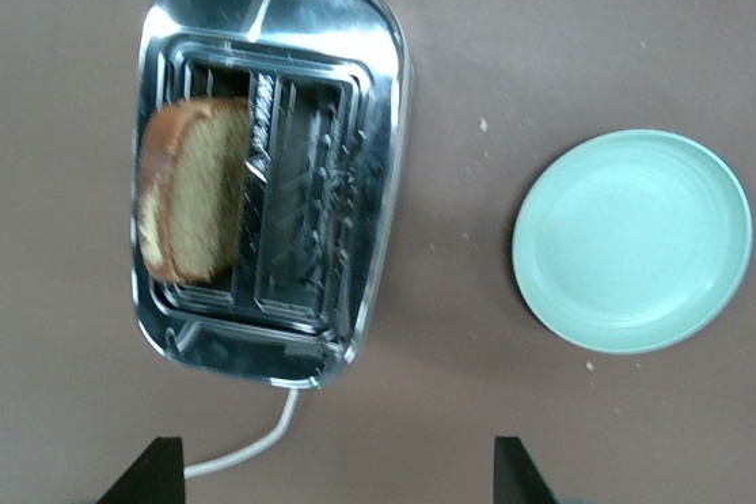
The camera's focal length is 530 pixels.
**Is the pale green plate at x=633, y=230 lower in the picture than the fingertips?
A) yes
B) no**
B

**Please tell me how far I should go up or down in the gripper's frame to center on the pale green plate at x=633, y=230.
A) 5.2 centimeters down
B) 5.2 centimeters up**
B

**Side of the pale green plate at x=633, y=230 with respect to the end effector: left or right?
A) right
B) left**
A

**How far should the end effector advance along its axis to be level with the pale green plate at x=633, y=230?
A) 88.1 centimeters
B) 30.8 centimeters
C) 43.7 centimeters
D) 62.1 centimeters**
B

